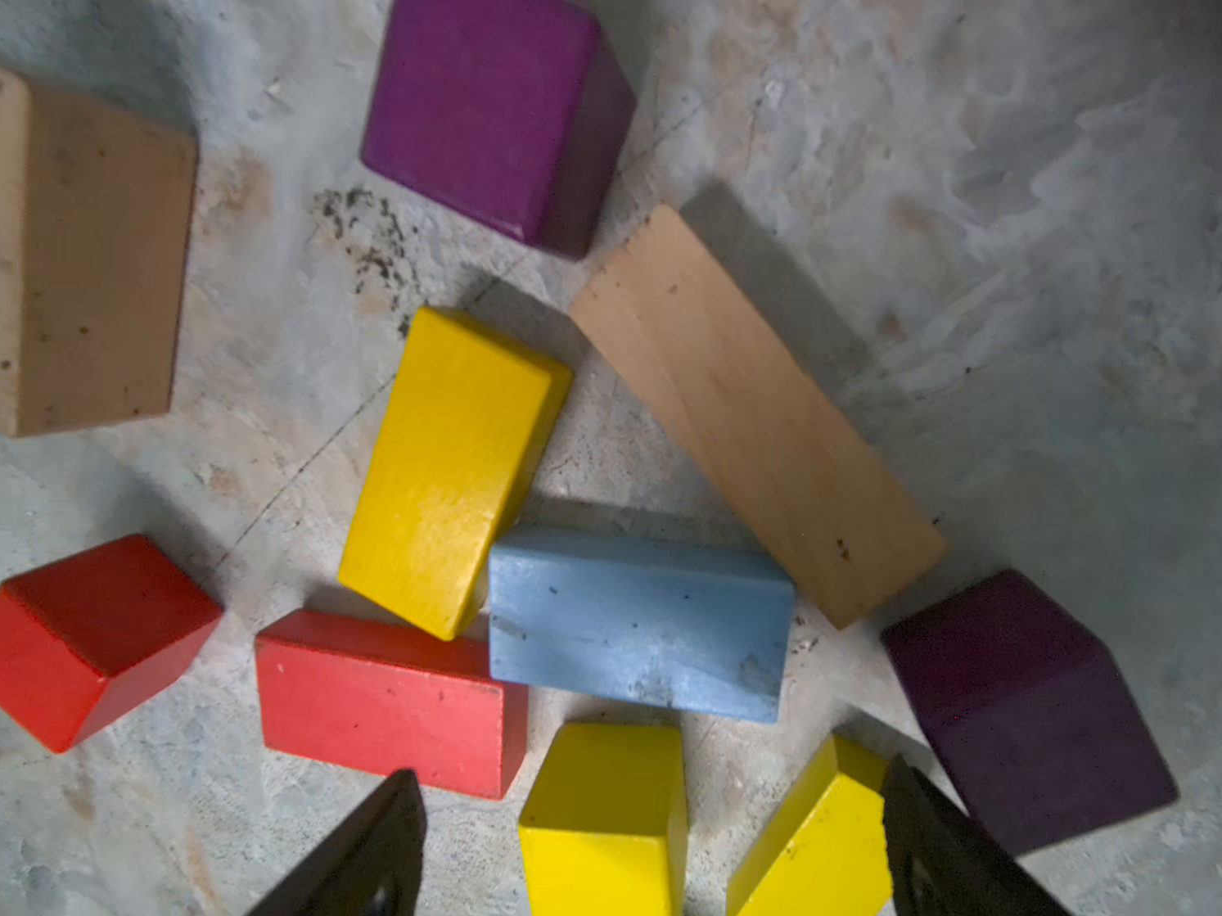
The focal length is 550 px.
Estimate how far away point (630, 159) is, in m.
0.102
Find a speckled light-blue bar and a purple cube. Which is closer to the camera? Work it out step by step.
Speckled light-blue bar: pixel (646, 622), depth: about 11.0 cm
Purple cube: pixel (1022, 704), depth: about 8.8 cm
Comparison: 8.8 < 11.0
Answer: purple cube
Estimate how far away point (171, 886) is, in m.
0.172
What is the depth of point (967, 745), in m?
0.091
